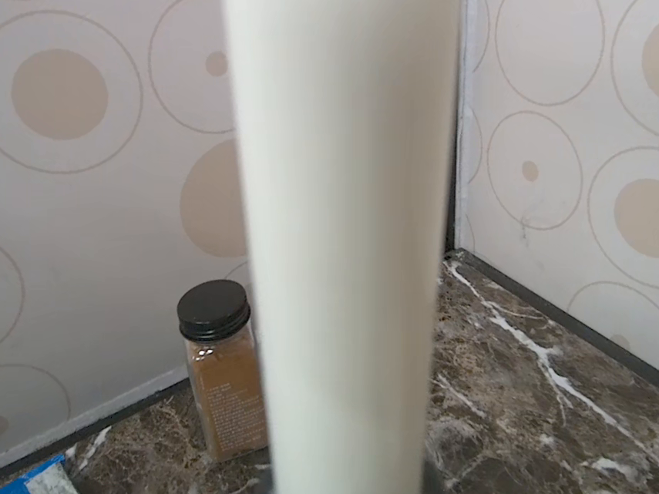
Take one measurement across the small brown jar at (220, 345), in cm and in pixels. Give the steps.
Physical span: about 11.0 cm
Endpoints: (207, 282), (242, 453)
Span in pixels = sqrt((242 - 207)^2 + (453 - 282)^2) = 175 px
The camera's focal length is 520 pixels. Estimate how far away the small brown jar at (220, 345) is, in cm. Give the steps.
Depth = focal length * physical span / span in pixels = 520 * 11.0 / 175 = 32.7 cm
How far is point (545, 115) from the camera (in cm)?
44.5
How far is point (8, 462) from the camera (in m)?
0.409
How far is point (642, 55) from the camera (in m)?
0.364
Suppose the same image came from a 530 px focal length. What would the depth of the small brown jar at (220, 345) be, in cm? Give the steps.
Depth = focal length * physical span / span in pixels = 530 * 11.0 / 175 = 33.3 cm
